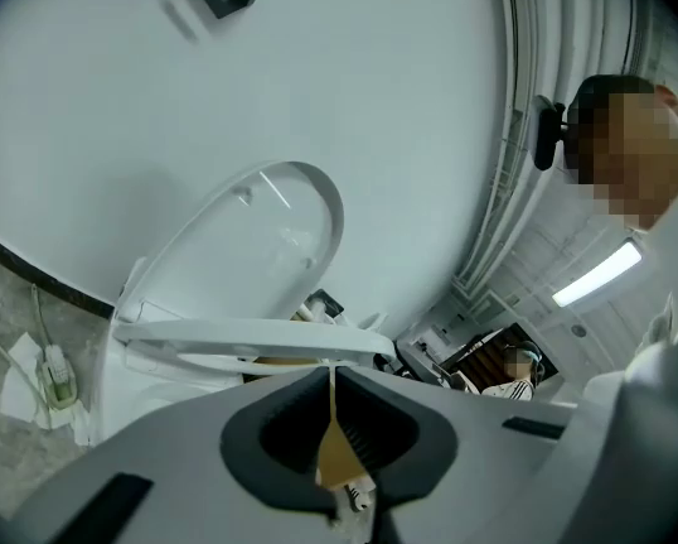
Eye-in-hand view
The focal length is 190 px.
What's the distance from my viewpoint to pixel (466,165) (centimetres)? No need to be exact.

111 cm.

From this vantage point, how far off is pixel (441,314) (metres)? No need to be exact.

4.19 m.

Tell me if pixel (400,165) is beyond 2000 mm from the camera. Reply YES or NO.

NO.

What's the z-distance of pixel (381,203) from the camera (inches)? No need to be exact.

35 in.

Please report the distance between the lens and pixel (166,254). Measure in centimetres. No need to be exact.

28 cm.

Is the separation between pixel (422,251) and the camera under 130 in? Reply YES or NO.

YES.

